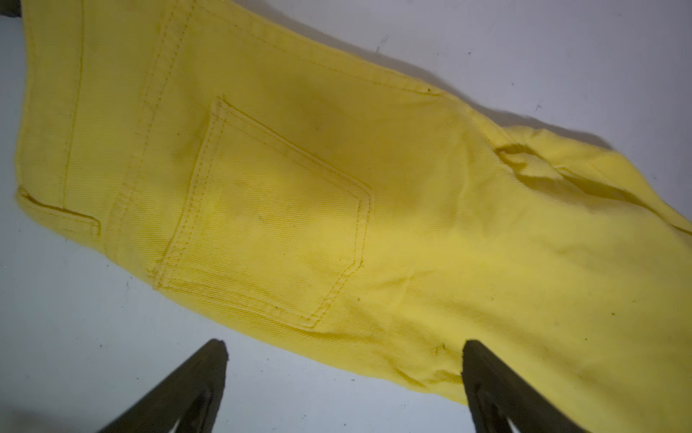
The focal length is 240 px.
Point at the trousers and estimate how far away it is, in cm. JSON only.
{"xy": [306, 193], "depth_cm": 17.7}
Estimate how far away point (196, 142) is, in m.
0.17
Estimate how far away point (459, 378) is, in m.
0.22
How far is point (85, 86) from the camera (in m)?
0.15
